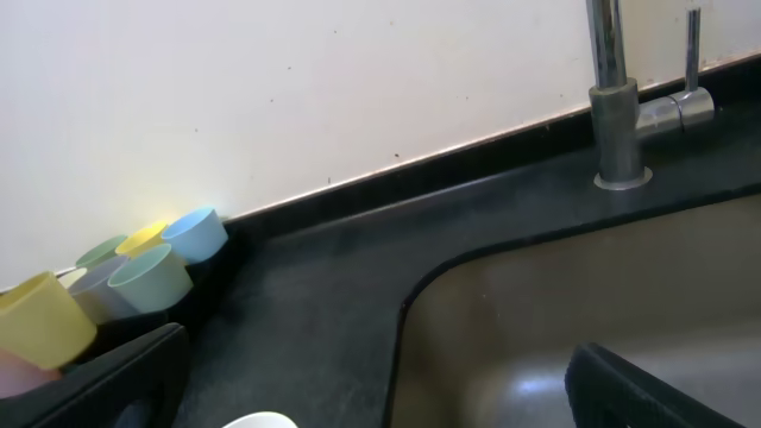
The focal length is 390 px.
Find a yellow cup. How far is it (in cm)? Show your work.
Pixel: (144, 239)
Edge pixels: (118, 254), (163, 230)
Size in the image = sqrt((163 - 118)^2 + (254 - 230)^2) = 51 px
Physical size ≈ 7.0 cm
Distance from the camera = focal length * physical size / size in the image = 390 * 7.0 / 51 = 53.5 cm
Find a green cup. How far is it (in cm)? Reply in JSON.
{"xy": [151, 281], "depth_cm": 42.3}
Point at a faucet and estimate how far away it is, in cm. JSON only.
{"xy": [627, 123], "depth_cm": 33.2}
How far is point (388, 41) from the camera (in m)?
0.434
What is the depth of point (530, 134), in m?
0.440
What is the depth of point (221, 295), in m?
0.492
